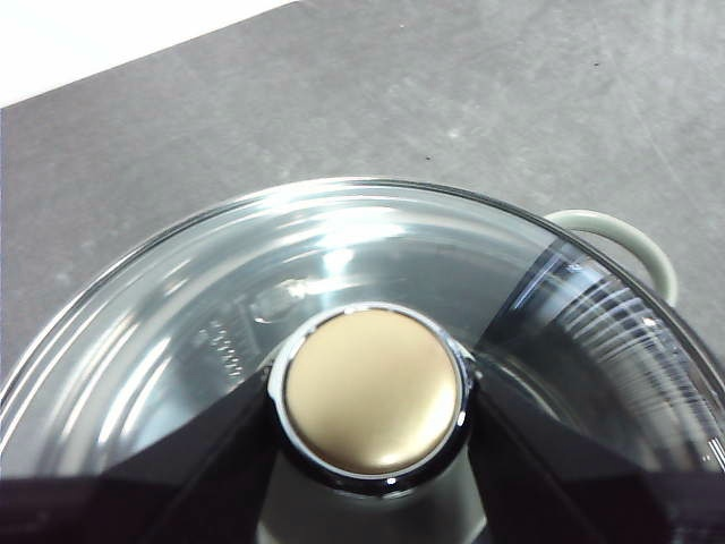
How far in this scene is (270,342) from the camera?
0.637 ft

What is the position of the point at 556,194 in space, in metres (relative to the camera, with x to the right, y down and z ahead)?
(0.149, -0.063, 0.414)

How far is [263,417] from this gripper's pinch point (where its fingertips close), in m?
0.034

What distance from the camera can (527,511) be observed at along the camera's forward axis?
8.7cm

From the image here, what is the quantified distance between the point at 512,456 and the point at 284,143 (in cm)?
40.1

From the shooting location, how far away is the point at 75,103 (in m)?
0.490

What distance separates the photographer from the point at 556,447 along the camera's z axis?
3.42 inches

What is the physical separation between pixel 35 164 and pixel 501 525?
1.591ft

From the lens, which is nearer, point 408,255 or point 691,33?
point 408,255

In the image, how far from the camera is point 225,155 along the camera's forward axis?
0.442 meters

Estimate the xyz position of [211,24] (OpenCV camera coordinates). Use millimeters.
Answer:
(-171, -267, 556)

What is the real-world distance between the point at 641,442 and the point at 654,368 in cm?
2.3

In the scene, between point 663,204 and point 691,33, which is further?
point 691,33

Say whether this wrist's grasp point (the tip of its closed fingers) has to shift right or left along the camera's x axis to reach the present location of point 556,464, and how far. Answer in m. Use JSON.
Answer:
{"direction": "right", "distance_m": 0.029}

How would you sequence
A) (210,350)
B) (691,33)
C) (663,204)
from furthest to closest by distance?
1. (691,33)
2. (663,204)
3. (210,350)

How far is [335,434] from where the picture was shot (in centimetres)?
9.6

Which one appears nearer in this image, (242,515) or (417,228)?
(242,515)

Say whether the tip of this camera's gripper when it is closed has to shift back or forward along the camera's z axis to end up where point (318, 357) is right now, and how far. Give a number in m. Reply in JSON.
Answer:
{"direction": "back", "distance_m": 0.028}

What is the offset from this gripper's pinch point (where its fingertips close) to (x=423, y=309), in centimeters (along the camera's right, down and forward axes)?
(2.0, -1.3, 6.6)

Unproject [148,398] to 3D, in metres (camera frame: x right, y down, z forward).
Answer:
(-0.075, 0.042, 0.175)

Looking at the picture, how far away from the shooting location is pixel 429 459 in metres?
0.093

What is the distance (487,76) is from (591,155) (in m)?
0.135

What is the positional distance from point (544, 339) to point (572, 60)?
1.414ft

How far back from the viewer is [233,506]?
0.307ft

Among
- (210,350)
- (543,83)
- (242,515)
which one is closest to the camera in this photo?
(242,515)

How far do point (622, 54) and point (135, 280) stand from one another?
0.527 meters

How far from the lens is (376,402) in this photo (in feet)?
0.325
